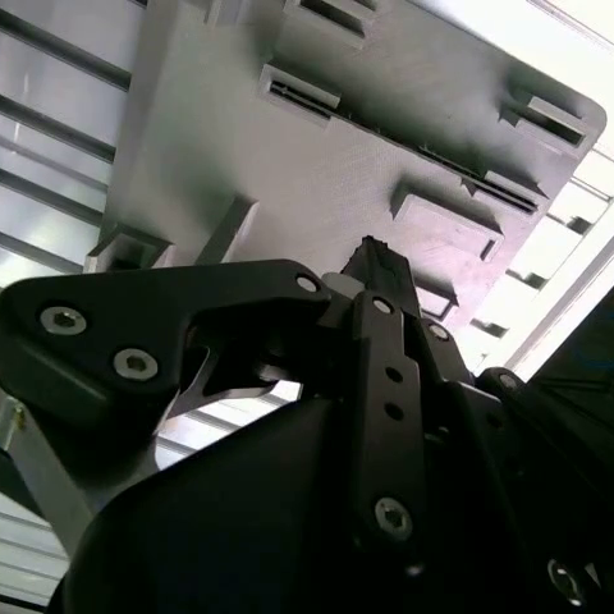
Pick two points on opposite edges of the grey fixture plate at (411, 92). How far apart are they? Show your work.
Actual span: about 22.0 cm
Opposite edges: (130, 96), (558, 191)
Span in pixels = sqrt((558 - 130)^2 + (191 - 96)^2) = 438 px
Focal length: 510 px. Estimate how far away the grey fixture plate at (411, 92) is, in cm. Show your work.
Distance from the camera = focal length * actual span / span in pixels = 510 * 22.0 / 438 = 25.6 cm
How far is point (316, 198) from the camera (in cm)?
26.7
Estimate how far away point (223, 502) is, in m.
0.065
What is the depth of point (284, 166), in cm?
25.8
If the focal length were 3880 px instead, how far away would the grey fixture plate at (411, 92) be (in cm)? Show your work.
Distance from the camera = focal length * actual span / span in pixels = 3880 * 22.0 / 438 = 194.9 cm
